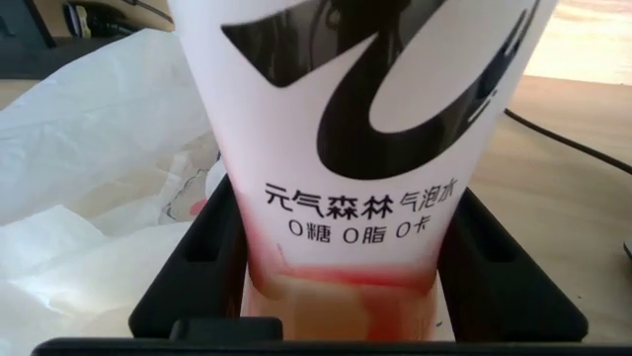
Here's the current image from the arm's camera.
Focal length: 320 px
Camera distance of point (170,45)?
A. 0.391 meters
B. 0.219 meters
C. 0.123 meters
B.
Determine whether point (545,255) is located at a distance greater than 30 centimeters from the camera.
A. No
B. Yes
A.
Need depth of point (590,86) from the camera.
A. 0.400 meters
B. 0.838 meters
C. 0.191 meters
A.
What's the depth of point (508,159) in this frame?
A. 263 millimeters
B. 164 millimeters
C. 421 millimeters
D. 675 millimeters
A.
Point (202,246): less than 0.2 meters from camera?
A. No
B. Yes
B.
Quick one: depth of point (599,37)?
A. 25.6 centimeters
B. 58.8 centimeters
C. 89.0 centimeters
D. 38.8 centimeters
D.
